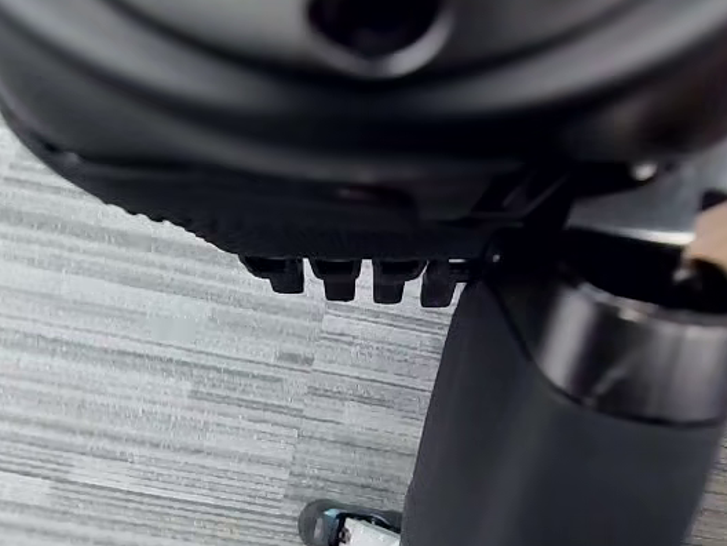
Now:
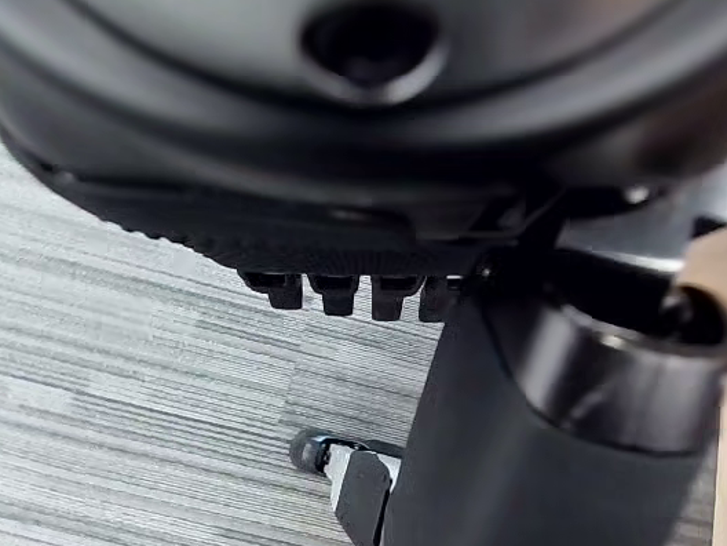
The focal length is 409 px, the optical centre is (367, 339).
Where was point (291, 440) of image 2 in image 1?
[298, 517]
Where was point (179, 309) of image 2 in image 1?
[170, 380]
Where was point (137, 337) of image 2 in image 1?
[124, 413]
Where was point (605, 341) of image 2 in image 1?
moved
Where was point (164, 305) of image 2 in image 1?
[154, 376]
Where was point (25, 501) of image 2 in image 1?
out of view
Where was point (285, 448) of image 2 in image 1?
[293, 527]
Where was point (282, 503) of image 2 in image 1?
out of view
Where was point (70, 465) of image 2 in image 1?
out of view
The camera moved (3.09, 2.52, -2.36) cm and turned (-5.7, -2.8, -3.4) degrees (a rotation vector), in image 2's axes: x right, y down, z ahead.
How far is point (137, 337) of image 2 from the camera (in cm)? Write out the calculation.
Same point in image 1: (124, 413)
Lens distortion: small
Without the rotation = (124, 413) rotated by (5.7, 2.8, 3.4) degrees = (150, 357)
Shift in y = 357 - 337 = 20 px
Pixels from centre = 357 - 339 = 18 px
Depth = (focal length × move down - pixels from centre × move ahead) / shift = (409 × 2.52 - 18 × (-2.36)) / 20 = (1030.68 - (-42.48)) / 20 = 1073.16 / 20 = 53.7 cm
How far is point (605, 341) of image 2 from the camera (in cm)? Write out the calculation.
Same point in image 1: it moved, so can't triangulate
Depth by eye ≈ 4.4 cm
